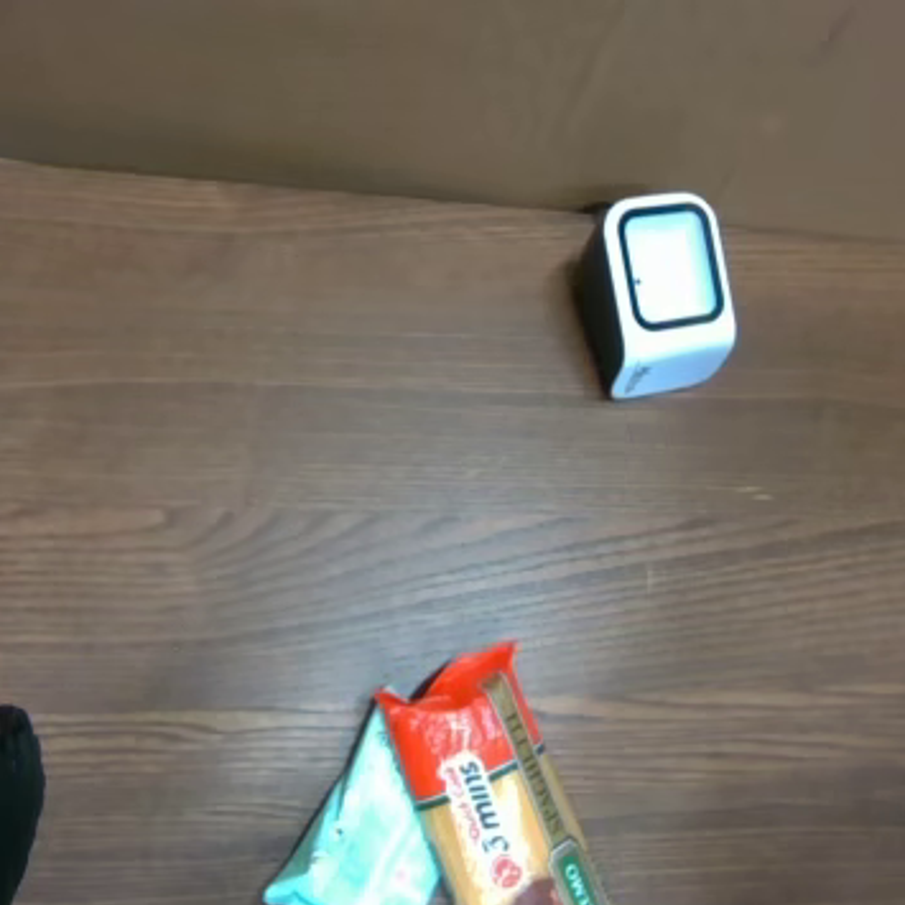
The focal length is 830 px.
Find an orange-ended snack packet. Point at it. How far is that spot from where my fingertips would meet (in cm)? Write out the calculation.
Where the fingertips would meet: at (458, 754), depth: about 9.5 cm
Orange-ended snack packet: at (488, 791), depth: about 47.5 cm
Ahead = object depth - fingertip depth = 47.5 - 9.5 = 38.0 cm
Right of the fingertips: about 1.3 cm
Down from the fingertips: about 15.6 cm
Straight-line distance = sqrt(ahead^2 + right^2 + down^2) = sqrt(38.0^2 + 1.3^2 + 15.6^2) = 41.1 cm
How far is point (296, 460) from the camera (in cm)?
55.1
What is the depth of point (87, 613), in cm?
49.1
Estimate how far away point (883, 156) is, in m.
0.63
